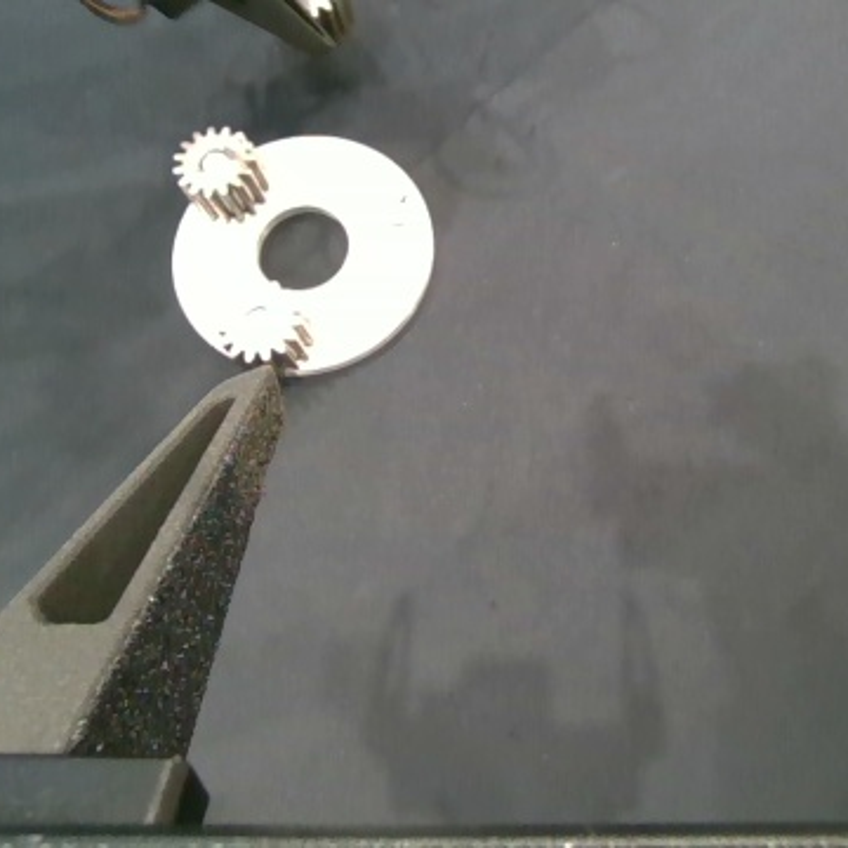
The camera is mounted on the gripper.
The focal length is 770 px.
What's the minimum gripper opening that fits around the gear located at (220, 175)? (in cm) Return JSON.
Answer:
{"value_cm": 3.9}
